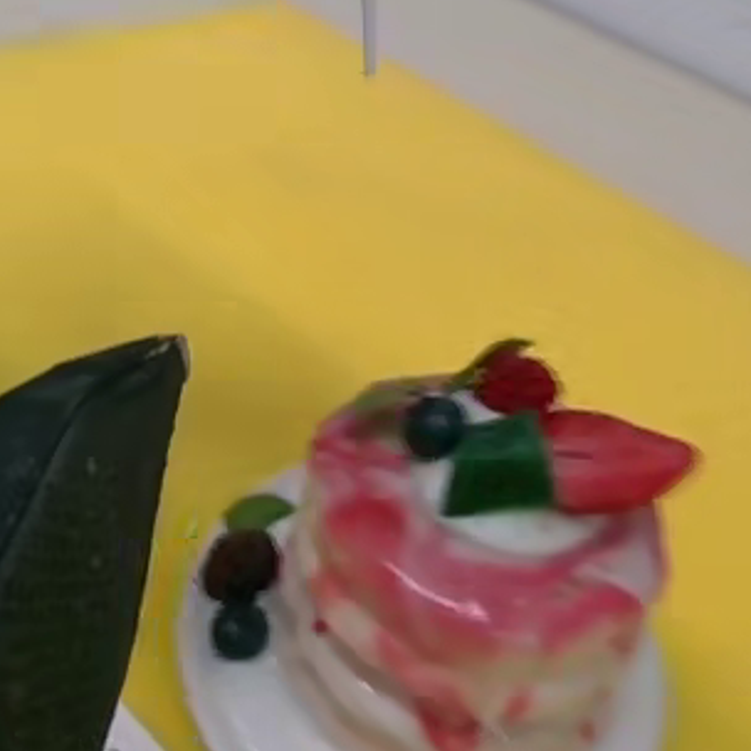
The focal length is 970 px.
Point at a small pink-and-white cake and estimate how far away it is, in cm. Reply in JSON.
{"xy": [475, 547], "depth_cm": 19.3}
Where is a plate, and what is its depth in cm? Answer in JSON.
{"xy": [263, 737], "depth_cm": 21.2}
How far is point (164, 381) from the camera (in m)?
0.096
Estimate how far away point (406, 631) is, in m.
0.191
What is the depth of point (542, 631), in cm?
18.9
